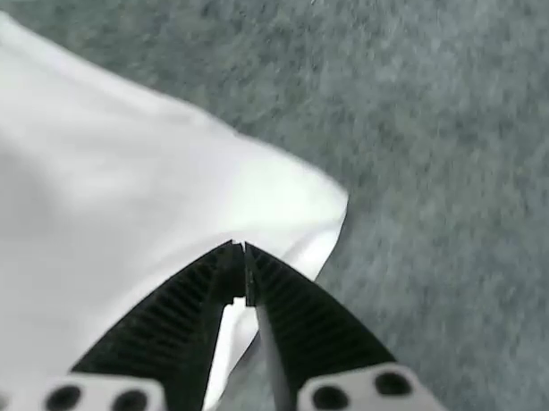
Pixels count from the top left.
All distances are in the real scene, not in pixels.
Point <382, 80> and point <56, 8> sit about 134 mm from each other.
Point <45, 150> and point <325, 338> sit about 150 mm from each other.
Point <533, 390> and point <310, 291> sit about 192 mm from each other.
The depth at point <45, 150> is 176 mm.
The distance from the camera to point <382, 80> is 169 mm.
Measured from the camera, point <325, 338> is 91 mm away.
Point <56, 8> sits 159 mm from the camera.
